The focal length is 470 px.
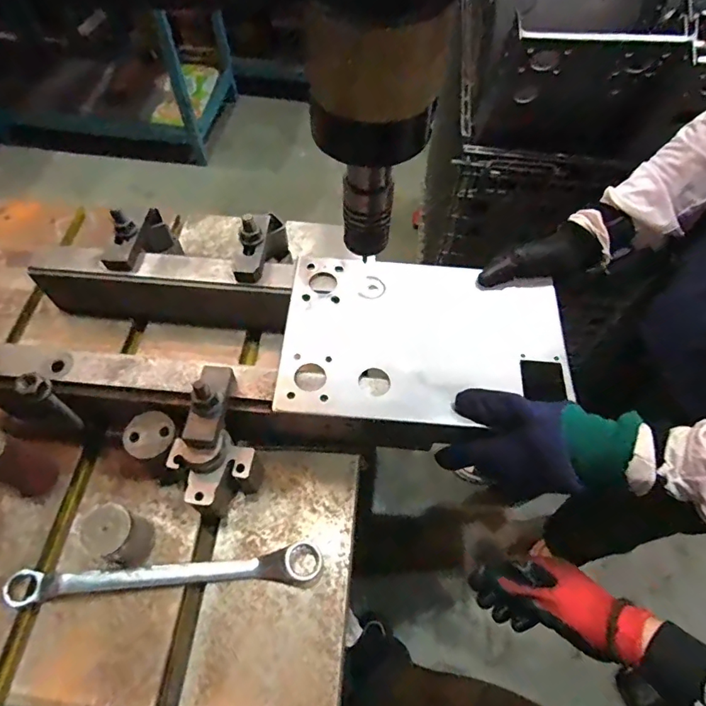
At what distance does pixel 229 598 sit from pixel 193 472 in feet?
0.412

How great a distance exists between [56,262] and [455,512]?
1053 mm

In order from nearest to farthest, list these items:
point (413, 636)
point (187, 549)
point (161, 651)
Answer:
point (161, 651), point (187, 549), point (413, 636)

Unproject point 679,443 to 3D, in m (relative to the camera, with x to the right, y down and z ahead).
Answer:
(0.256, 0.071, 0.372)

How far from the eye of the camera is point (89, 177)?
1821mm

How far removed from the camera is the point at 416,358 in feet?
1.624

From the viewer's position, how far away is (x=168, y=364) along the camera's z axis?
498mm

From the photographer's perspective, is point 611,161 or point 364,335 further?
point 611,161

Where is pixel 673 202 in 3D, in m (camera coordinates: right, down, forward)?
(0.356, -0.167, 0.525)

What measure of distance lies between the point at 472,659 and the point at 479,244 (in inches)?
37.44

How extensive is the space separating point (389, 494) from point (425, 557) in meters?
0.178

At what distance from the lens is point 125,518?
0.442 m

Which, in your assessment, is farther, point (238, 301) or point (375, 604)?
point (375, 604)

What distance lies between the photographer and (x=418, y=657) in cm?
110.3

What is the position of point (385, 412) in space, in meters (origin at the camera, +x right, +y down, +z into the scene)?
(0.032, 0.059, 0.469)

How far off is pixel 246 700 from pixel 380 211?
425 mm

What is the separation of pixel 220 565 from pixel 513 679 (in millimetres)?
968

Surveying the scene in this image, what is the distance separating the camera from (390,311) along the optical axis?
1.728 ft

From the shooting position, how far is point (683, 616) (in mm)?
1036

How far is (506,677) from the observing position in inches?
43.29

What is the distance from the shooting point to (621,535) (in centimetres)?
95.6

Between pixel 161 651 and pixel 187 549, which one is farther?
pixel 187 549

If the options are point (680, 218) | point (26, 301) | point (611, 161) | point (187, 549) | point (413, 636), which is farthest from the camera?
point (413, 636)
